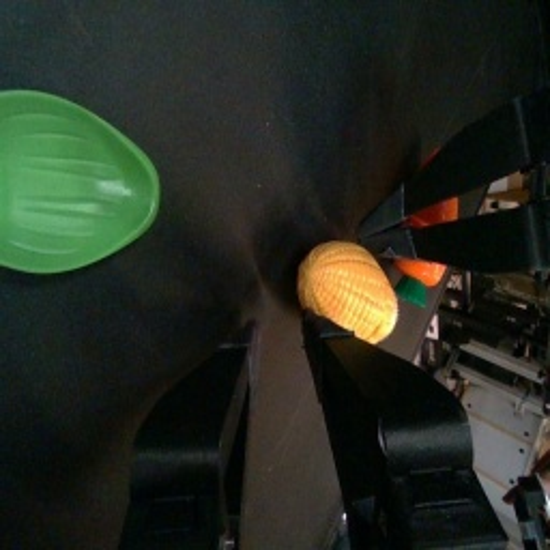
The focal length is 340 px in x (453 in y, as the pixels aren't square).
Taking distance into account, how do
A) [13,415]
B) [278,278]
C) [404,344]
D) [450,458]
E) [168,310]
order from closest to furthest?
[450,458]
[13,415]
[168,310]
[278,278]
[404,344]

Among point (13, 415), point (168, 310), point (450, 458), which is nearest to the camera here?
point (450, 458)

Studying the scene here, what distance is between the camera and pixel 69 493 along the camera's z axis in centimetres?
11.7

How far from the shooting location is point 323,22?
0.16m

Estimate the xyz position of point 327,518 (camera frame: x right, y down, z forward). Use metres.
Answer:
(0.039, 0.133, 0.246)

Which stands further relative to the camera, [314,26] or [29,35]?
[314,26]

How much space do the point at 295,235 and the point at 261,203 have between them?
0.087 feet

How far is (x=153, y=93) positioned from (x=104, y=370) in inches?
2.89

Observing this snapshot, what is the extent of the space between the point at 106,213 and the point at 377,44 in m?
0.16

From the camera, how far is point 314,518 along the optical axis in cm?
23.4

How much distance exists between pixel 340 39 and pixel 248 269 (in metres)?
0.10

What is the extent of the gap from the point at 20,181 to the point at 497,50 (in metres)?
0.39

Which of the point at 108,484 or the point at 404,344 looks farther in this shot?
the point at 404,344

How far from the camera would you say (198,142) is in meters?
0.12

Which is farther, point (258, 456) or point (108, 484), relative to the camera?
point (258, 456)

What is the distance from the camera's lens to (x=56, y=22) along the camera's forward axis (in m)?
0.09

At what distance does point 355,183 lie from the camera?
7.67 inches

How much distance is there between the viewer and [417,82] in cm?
22.3

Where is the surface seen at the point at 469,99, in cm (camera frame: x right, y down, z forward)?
(16.9, -11.6, 29.0)

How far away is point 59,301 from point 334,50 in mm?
144

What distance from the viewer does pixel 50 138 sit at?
3.55 inches

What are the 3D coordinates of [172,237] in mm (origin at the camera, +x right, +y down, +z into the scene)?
(-38, -11, 126)

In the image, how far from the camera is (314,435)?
215 mm
